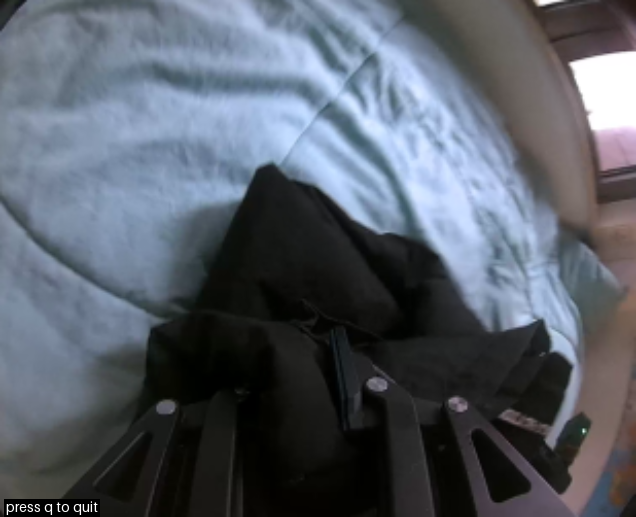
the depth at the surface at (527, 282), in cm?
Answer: roughly 45.9 centimetres
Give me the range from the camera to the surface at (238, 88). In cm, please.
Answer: roughly 14.7 centimetres
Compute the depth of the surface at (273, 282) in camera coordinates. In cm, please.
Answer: roughly 13.8 centimetres
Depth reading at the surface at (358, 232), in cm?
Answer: roughly 18.3 centimetres
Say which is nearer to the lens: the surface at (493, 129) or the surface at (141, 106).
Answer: the surface at (141, 106)
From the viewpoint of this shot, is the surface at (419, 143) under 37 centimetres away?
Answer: yes
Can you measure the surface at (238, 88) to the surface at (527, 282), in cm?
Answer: roughly 64.5 centimetres
